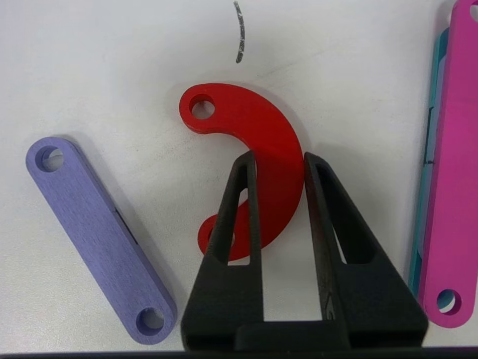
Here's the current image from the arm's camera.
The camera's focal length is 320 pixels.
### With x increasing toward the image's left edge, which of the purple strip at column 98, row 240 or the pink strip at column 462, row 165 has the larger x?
the purple strip

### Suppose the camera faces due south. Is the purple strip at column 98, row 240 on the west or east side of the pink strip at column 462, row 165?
east

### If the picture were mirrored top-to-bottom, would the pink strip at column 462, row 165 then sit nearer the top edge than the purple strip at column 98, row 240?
no

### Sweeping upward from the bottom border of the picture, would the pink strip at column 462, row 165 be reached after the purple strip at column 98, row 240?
yes

